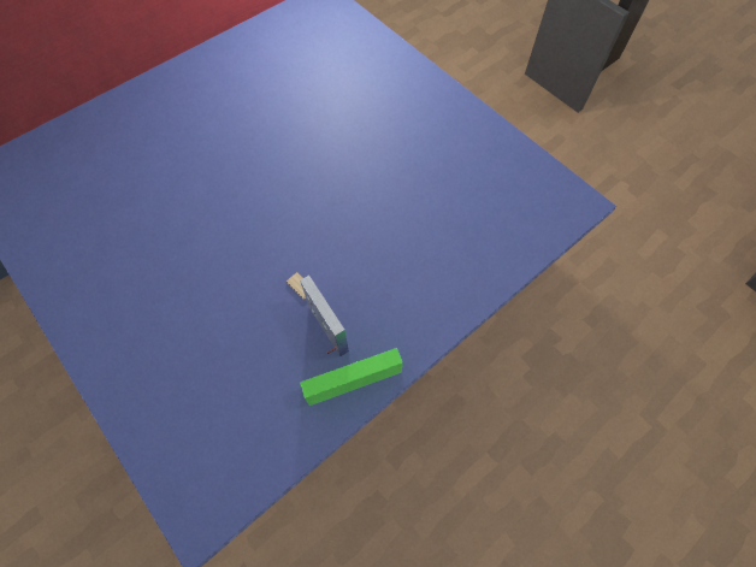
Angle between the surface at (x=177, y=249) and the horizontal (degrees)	0
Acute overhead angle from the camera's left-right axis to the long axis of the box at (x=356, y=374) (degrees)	20
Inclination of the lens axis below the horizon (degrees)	64
